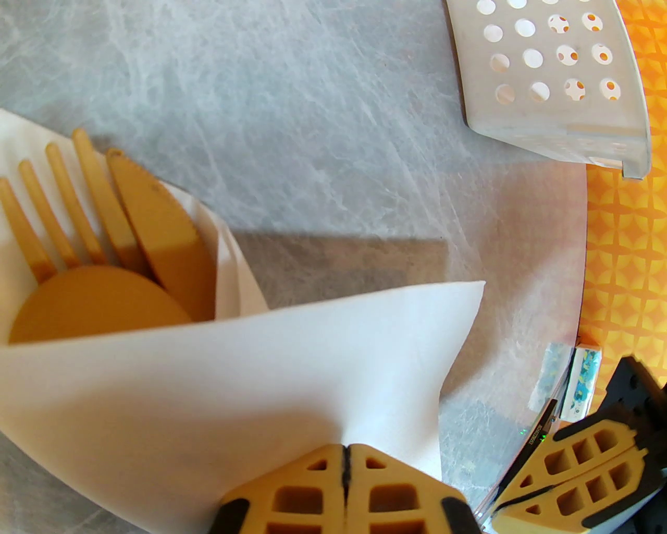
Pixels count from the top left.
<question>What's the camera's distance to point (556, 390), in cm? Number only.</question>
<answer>44.1</answer>
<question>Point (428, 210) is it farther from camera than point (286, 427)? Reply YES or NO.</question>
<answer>YES</answer>
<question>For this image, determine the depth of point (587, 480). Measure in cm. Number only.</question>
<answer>8.3</answer>
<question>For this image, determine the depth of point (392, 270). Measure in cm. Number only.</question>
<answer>11.4</answer>
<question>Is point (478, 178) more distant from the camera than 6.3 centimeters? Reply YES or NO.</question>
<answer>YES</answer>
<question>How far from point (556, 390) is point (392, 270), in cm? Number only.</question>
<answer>49.8</answer>
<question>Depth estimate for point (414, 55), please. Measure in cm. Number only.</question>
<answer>10.9</answer>
